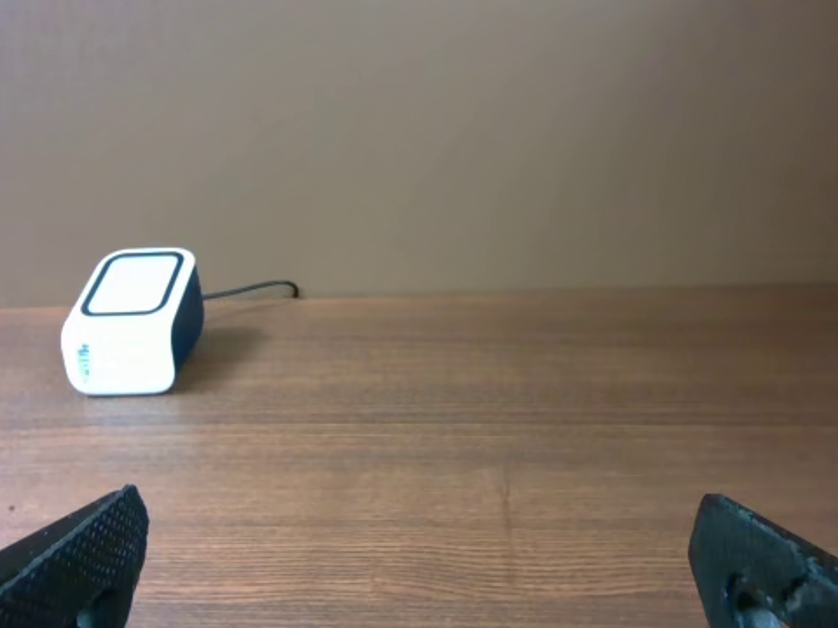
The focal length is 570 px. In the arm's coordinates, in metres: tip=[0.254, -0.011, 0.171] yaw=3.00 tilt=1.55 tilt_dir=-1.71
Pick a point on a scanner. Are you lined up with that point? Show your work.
Scanner: pixel (130, 323)
Going straight down, the gripper lands: below the image
Gap right in the image ≈ -0.236 m
Gap up in the image ≈ 0.330 m
Image right, in the arm's axes = (cos(yaw), sin(yaw)) = (cos(3.00), sin(3.00)) = (-0.990, 0.141)
Image up, in the arm's axes = (-sin(yaw), cos(yaw)) = (-0.141, -0.990)
Move = gap right × image right + gap up × image up = -0.236 × (-0.990, 0.141) + 0.330 × (-0.141, -0.990) = (0.187, -0.360) m
Goal = tip + move = (0.254, -0.011) + (0.187, -0.360) = (0.441, -0.371) m
Distance to move = √(0.187² + (-0.360)²) = 0.406 m
Lined up (within 0.02 m)? 0.406 ≥ 0.02, so no
